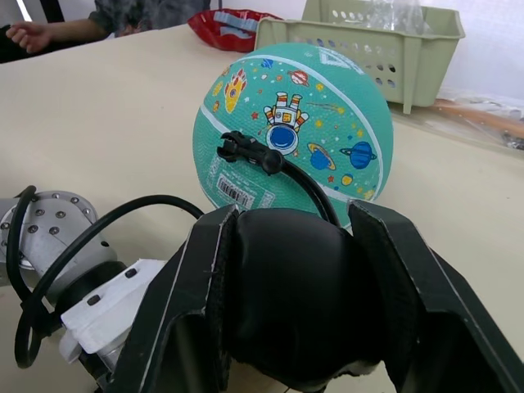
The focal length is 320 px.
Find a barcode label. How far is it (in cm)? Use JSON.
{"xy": [242, 198], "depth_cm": 23.7}
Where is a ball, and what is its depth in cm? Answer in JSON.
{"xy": [299, 97], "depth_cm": 21.8}
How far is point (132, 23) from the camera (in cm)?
111.6
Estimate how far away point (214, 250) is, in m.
0.069
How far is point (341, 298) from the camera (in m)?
0.070
